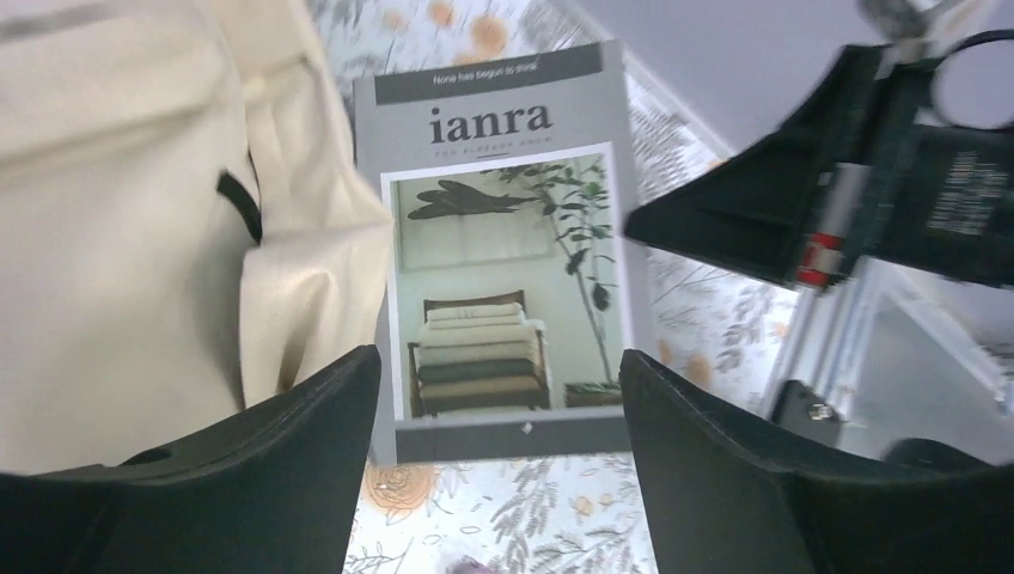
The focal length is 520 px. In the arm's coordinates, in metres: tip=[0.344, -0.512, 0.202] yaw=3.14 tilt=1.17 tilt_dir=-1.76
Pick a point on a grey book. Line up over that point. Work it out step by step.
Grey book: pixel (494, 152)
Going straight down, the gripper lands at: (399, 389)
Error right in the picture ≈ 0.038 m
Error up in the picture ≈ 0.129 m
Picture right, in the arm's axes = (cos(yaw), sin(yaw)) = (cos(3.14), sin(3.14)) = (-1.000, 0.002)
Picture up, in the arm's axes = (-sin(yaw), cos(yaw)) = (-0.002, -1.000)
Move = error right * picture right + error up * picture up = 0.038 * (-1.000, 0.002) + 0.129 * (-0.002, -1.000) = (-0.038, -0.129) m
Goal = tip + move = (0.344, -0.512) + (-0.038, -0.129) = (0.306, -0.641) m
Distance to move = sqrt((-0.038)^2 + (-0.129)^2) = 0.134 m
Lined up to begin with (within 0.02 m)? 0.134 >= 0.02, so no
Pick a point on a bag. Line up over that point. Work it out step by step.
Bag: pixel (195, 220)
Going straight down, the gripper lands at: (399, 389)
Error right in the picture ≈ -0.101 m
Error up in the picture ≈ 0.067 m
Picture right, in the arm's axes = (cos(yaw), sin(yaw)) = (cos(3.14), sin(3.14)) = (-1.000, 0.002)
Picture up, in the arm's axes = (-sin(yaw), cos(yaw)) = (-0.002, -1.000)
Move = error right * picture right + error up * picture up = -0.101 * (-1.000, 0.002) + 0.067 * (-0.002, -1.000) = (0.101, -0.067) m
Goal = tip + move = (0.344, -0.512) + (0.101, -0.067) = (0.445, -0.579) m
Distance to move = sqrt(0.101^2 + (-0.067)^2) = 0.121 m
Lined up to begin with (within 0.02 m)? 0.121 >= 0.02, so no
